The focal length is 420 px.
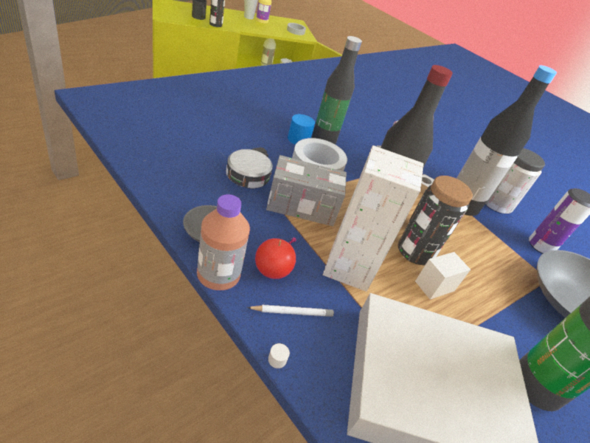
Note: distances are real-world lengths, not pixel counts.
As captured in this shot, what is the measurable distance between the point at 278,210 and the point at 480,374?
15.82 inches

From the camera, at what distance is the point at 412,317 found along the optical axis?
0.59 metres

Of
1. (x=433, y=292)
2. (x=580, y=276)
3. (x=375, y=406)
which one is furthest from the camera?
(x=580, y=276)

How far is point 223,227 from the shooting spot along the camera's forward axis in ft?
1.77

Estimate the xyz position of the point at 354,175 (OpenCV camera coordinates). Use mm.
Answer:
(127, -98, 902)

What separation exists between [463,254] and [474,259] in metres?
0.02

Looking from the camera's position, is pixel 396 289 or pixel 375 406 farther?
pixel 396 289

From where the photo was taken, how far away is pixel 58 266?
65.79 inches

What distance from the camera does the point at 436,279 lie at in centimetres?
66.2

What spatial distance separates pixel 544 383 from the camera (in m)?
0.56

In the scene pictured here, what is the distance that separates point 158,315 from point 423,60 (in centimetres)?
137.7

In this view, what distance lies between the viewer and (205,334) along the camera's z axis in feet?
5.22

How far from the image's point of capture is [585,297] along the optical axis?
762 mm

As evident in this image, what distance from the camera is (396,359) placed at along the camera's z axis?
1.740 feet

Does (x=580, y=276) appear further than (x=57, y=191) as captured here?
No

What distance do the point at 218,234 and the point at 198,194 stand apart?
0.752ft

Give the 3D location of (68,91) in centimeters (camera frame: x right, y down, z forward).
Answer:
(-48.0, -27.5, 89.8)

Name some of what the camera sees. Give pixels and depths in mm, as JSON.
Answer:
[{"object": "box", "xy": [307, 190], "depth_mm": 715}, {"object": "jar", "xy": [434, 219], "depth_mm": 663}]
